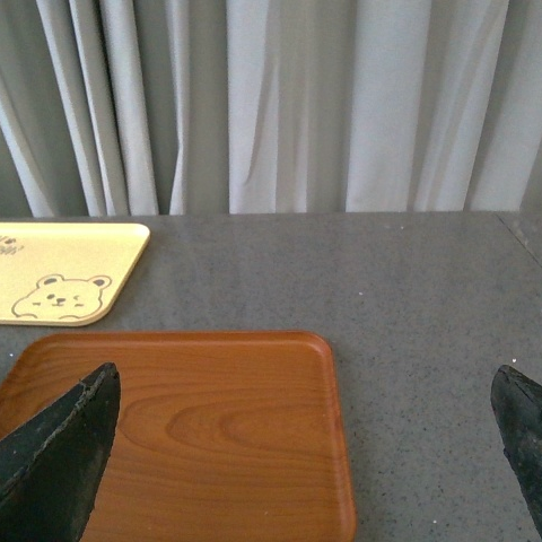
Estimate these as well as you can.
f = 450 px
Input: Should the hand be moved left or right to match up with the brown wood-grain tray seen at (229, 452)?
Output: left
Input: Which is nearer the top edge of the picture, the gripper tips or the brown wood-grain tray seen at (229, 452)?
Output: the gripper tips
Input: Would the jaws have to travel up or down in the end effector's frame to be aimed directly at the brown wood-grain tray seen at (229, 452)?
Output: down
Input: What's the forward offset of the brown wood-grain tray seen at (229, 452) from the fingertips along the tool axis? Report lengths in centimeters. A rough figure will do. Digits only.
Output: 16
